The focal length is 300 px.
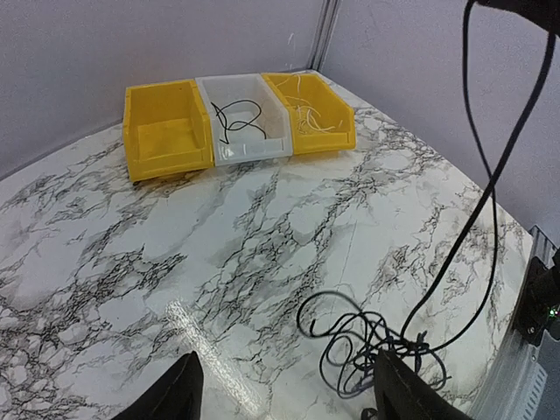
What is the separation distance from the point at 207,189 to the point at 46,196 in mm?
260

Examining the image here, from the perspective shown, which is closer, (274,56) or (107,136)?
(107,136)

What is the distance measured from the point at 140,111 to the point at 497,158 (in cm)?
73.1

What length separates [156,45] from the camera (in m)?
0.445

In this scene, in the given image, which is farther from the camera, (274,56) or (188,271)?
(274,56)

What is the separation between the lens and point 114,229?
13.37 inches

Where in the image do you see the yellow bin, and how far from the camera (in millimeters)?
[328,141], 466 millimeters

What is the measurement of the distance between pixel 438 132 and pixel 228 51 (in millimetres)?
516

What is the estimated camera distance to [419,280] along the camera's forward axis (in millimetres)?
373

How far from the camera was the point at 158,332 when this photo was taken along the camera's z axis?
0.904 ft

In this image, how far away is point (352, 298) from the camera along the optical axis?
34.1 centimetres

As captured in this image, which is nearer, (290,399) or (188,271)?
(290,399)

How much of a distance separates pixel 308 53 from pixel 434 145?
16.62 inches

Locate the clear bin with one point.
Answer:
(249, 151)

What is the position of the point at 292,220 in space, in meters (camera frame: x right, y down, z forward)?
(0.009, 0.006, 0.400)

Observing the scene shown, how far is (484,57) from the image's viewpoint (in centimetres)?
45.5

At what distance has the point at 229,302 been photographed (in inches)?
12.32

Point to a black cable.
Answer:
(237,118)

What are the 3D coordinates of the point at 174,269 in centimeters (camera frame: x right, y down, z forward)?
(-13.0, 6.2, 32.5)

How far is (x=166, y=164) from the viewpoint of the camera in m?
0.375
